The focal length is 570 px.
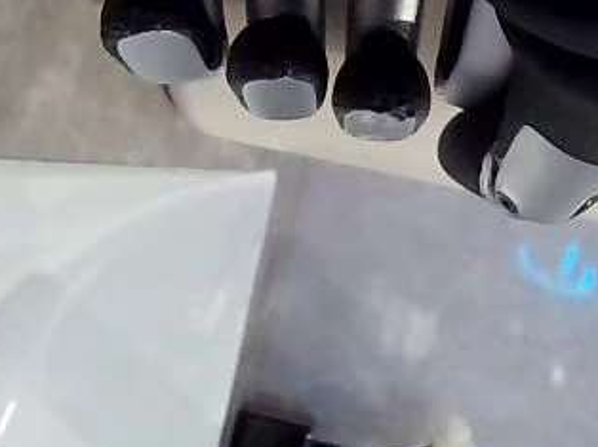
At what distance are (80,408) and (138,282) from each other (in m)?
0.058

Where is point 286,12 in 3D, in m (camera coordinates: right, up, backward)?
(-0.002, 0.042, -0.110)

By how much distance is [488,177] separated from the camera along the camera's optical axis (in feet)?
0.338

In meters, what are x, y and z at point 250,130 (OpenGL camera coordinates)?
(-0.015, 0.030, -0.182)

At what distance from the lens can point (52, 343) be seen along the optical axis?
0.269m

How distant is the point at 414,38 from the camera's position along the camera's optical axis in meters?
0.115

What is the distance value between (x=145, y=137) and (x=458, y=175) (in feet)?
0.404

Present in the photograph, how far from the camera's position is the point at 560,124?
0.245 feet

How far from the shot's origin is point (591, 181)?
3.39 inches

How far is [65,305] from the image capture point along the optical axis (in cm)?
26.8

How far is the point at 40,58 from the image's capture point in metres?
0.140

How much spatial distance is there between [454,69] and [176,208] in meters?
0.182

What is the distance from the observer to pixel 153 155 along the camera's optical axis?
213mm

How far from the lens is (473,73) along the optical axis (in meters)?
0.101

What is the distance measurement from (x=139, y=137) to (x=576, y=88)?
0.158 m

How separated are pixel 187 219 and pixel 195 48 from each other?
0.170 m

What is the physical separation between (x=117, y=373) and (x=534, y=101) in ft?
0.793

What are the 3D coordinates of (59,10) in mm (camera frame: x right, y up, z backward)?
(-56, 50, -137)
